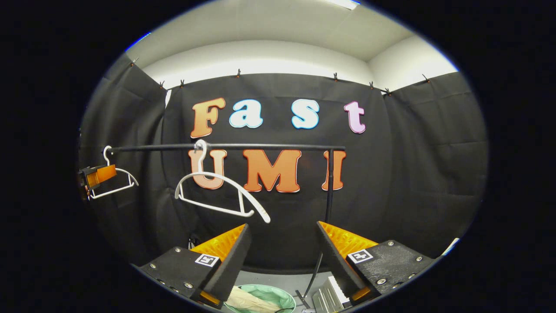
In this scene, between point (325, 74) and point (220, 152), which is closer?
point (220, 152)

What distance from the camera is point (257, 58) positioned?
118.4cm

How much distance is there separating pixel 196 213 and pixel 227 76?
149.6 cm

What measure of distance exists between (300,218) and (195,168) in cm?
86.2

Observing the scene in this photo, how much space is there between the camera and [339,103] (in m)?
0.98

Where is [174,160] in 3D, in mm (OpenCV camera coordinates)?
(-815, 9, 858)

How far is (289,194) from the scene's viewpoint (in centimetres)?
87.7

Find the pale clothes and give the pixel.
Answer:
(247, 301)

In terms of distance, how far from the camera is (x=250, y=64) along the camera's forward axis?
116.7 cm

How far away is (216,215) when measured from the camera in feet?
3.07

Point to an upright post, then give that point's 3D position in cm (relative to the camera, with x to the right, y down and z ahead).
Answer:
[330,186], at (19.2, 11.4, 47.8)

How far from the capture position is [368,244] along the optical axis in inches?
2.86

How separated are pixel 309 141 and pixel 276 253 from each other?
1086 millimetres

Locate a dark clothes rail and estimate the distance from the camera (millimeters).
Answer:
(226, 146), 369 millimeters

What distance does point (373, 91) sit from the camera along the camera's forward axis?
1023 mm

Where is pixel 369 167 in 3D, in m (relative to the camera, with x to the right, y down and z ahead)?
(0.701, 0.070, 0.900)

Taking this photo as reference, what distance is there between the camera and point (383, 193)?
2.866 ft

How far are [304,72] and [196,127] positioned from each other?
1200 millimetres

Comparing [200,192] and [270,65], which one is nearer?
[200,192]

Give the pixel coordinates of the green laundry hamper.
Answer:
(278, 296)

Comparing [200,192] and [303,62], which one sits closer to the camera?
[200,192]
